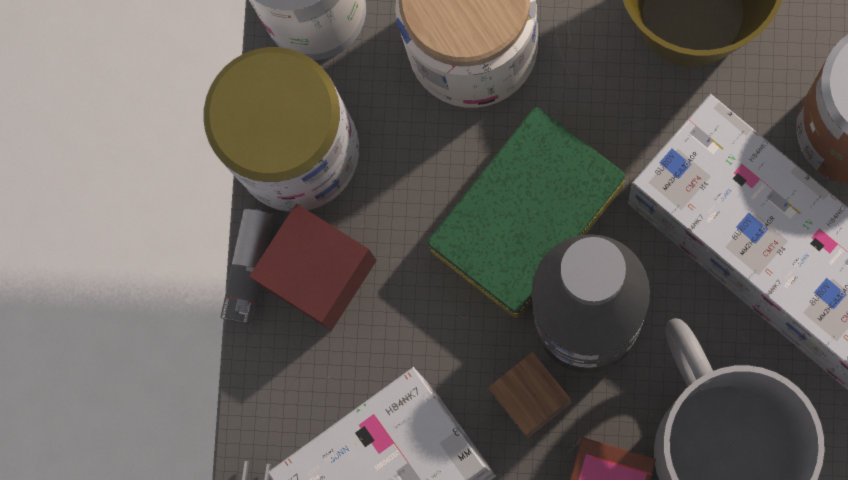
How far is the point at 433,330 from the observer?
115.9 cm

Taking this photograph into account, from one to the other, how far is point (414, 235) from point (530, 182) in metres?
0.079

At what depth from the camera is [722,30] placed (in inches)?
45.99

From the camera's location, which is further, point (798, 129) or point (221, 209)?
point (221, 209)

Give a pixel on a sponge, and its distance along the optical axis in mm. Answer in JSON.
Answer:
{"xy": [525, 209], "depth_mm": 1133}

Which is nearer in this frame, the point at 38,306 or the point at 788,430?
the point at 788,430

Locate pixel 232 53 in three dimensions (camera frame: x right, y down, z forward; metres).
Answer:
(-0.200, -0.195, 2.095)

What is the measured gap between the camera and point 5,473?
2048 mm

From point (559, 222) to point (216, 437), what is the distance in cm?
23.4

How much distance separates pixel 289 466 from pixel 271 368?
0.180 metres

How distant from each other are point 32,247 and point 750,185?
115.3 centimetres

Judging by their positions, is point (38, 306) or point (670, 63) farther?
point (38, 306)

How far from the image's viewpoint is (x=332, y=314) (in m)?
1.133

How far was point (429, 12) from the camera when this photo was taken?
107.2 cm

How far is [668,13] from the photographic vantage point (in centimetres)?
117.2

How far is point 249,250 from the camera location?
115.4cm

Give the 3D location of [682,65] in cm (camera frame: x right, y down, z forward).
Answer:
(15.1, -10.2, 116.7)

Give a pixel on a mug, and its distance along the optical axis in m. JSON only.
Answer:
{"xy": [735, 422], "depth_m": 1.135}

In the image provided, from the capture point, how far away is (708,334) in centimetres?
114.7
